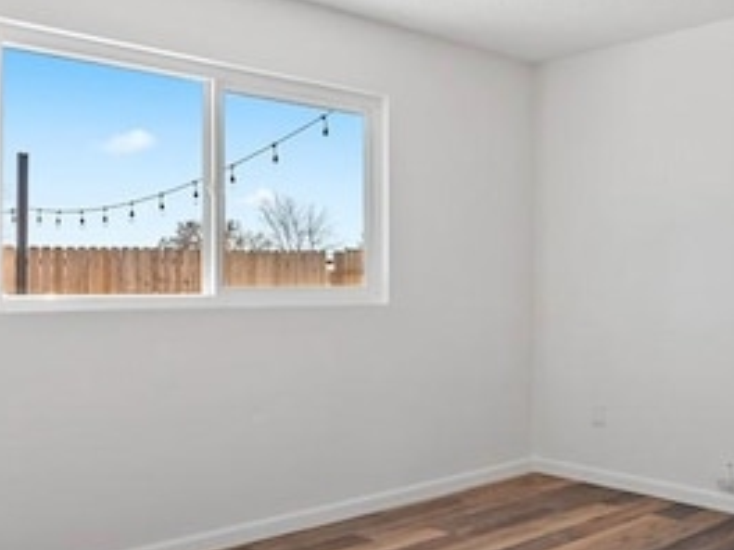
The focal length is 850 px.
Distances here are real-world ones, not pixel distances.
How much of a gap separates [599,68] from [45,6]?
285 cm

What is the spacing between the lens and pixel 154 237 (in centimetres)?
364

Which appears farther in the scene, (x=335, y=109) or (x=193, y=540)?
(x=335, y=109)

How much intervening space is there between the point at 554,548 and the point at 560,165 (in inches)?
90.4

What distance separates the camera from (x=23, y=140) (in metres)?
3.33

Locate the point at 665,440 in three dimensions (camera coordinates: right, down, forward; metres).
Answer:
(1.58, 0.87, 4.29)

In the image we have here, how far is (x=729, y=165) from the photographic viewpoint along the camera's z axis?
4067 millimetres

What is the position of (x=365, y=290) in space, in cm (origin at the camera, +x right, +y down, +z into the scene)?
(1, 8, 434)

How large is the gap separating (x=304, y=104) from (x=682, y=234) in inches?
79.4

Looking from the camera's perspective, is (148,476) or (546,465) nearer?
(148,476)

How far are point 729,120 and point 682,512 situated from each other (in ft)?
6.40

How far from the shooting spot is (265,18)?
387 centimetres

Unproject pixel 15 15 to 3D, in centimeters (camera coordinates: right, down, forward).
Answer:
(-123, -92, 321)

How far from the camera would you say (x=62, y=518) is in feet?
10.7

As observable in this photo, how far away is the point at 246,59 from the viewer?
150 inches

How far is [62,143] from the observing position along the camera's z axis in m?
3.42

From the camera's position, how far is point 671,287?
429cm

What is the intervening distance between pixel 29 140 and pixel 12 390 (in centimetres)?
93

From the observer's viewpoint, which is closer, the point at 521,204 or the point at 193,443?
the point at 193,443

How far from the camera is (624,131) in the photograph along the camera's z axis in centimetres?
455

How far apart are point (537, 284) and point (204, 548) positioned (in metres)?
2.46
